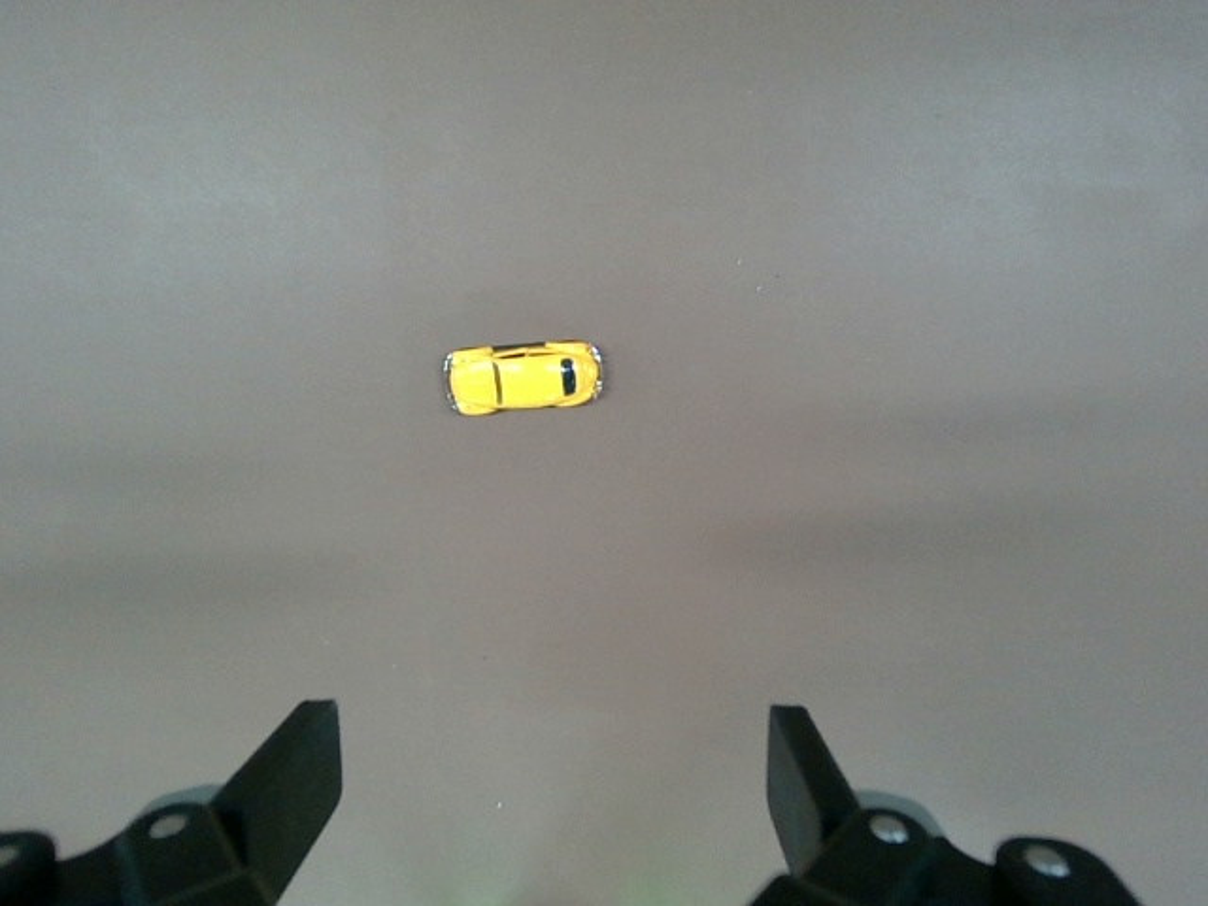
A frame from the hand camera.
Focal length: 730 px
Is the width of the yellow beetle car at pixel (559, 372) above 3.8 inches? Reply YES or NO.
NO

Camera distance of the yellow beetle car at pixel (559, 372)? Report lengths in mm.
506 millimetres

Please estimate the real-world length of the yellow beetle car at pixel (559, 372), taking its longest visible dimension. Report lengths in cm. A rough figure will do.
11 centimetres

